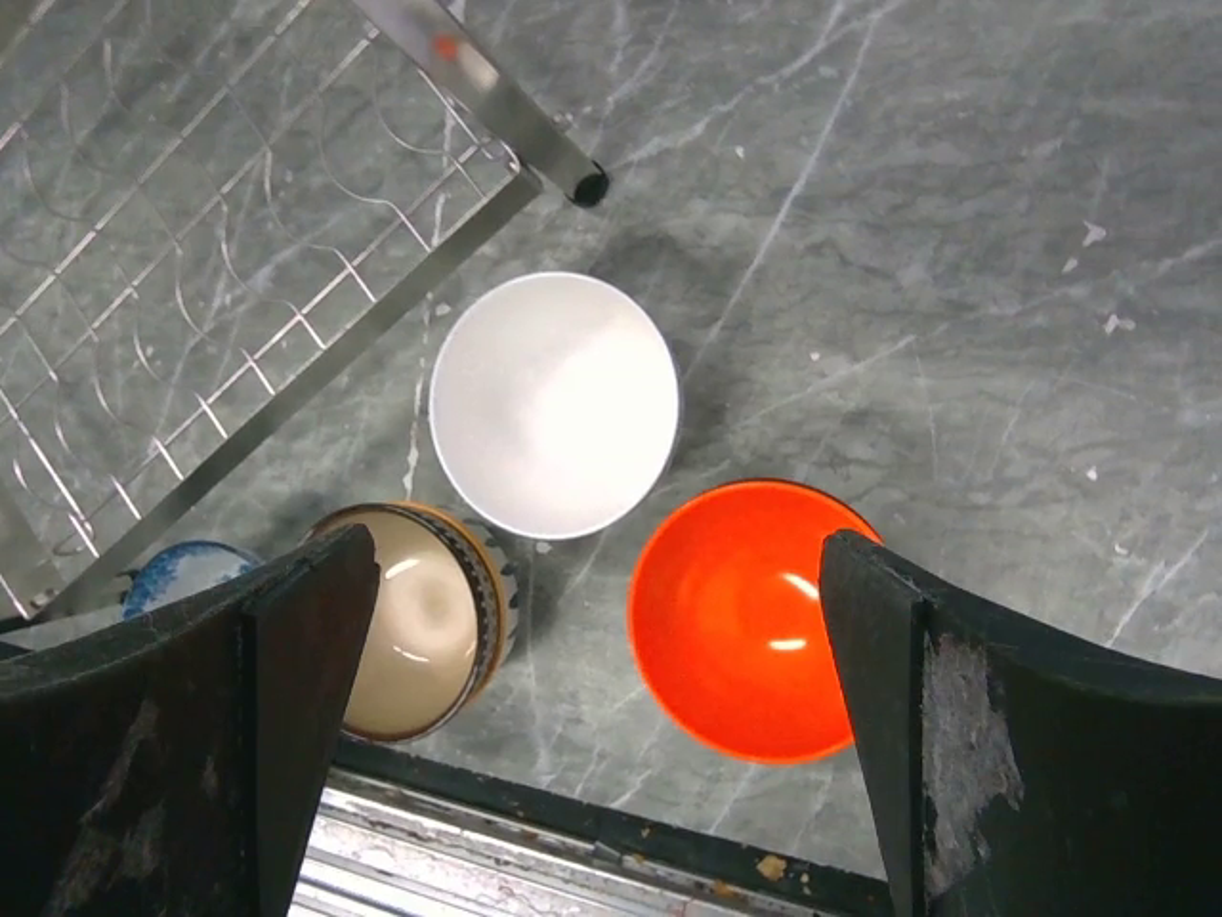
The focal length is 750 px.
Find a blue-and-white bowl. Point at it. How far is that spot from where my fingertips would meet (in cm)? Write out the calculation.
Where the fingertips would meet: at (609, 538), depth ~ 14.9 cm
Blue-and-white bowl: at (188, 574), depth ~ 42.1 cm
Forward = object depth - fingertip depth = 42.1 - 14.9 = 27.2 cm
Right of the fingertips ~ -24.5 cm
Down from the fingertips ~ 5.2 cm
Straight-line distance = sqrt(forward**2 + right**2 + down**2) = sqrt(27.2**2 + (-24.5)**2 + 5.2**2) = 37.0 cm
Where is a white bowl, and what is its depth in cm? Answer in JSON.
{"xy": [554, 402], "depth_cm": 37.9}
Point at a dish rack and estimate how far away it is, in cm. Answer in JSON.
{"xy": [231, 247], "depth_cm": 44.9}
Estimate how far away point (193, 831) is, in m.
0.087
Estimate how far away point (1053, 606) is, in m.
0.343
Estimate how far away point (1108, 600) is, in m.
0.337
